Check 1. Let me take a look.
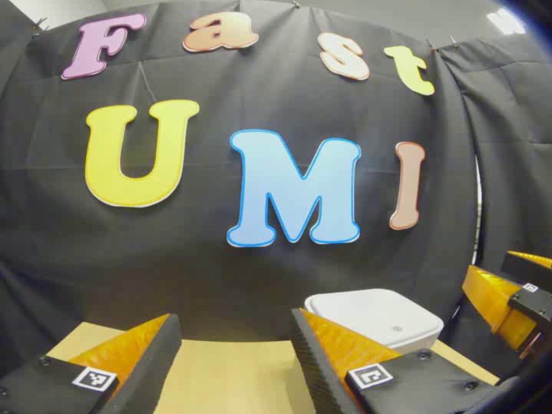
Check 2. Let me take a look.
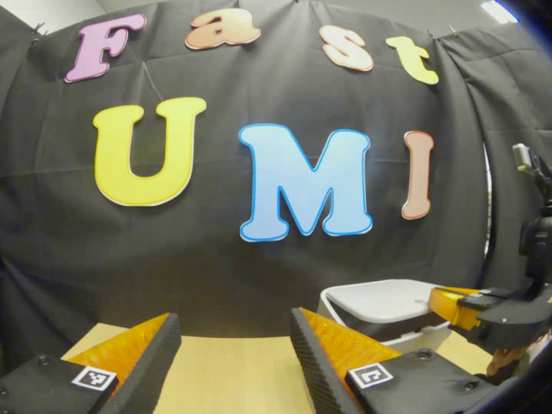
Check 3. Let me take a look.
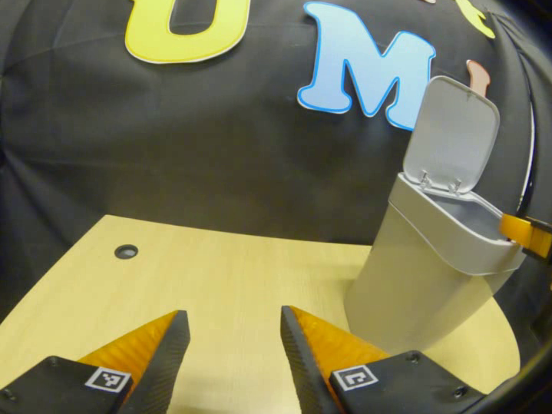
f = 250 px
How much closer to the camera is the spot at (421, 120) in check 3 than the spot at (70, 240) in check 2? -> 23.0 cm
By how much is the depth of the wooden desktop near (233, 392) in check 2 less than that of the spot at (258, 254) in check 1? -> 23.3 cm
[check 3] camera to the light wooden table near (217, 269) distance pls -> 49.5 cm
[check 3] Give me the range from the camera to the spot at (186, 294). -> 40.9 cm
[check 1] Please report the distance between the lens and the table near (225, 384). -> 44.5 cm
